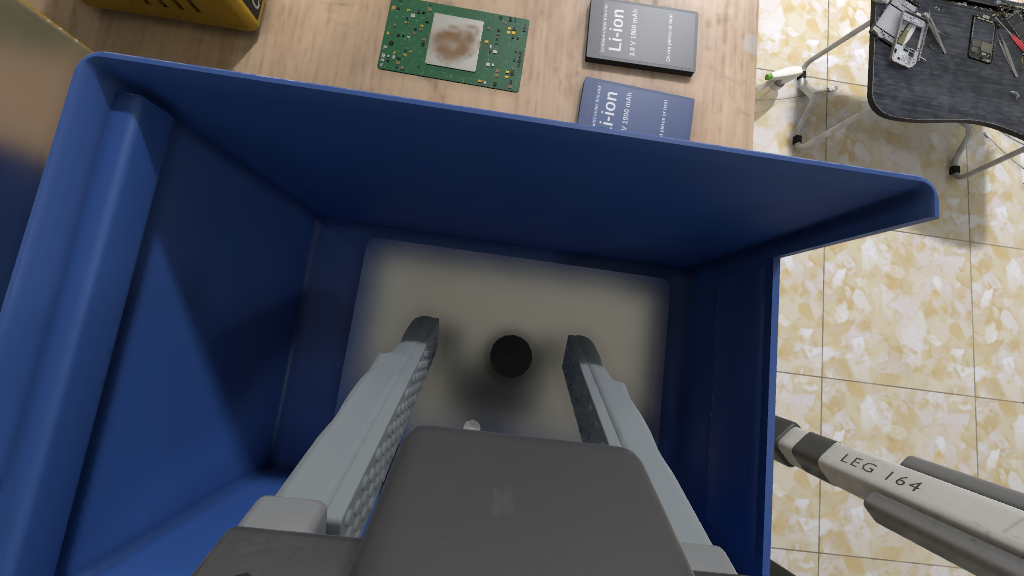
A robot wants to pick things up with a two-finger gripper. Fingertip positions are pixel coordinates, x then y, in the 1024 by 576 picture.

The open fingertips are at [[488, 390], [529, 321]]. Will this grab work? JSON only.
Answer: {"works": true}

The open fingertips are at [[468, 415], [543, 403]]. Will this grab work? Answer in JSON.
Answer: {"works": false, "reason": "misses"}

